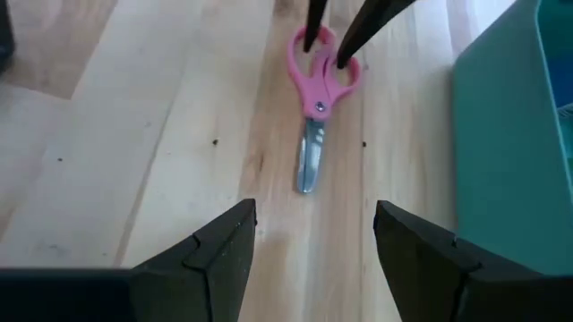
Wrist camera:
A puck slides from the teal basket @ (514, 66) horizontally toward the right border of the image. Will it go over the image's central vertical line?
no

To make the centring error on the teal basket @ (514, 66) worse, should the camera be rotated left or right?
left

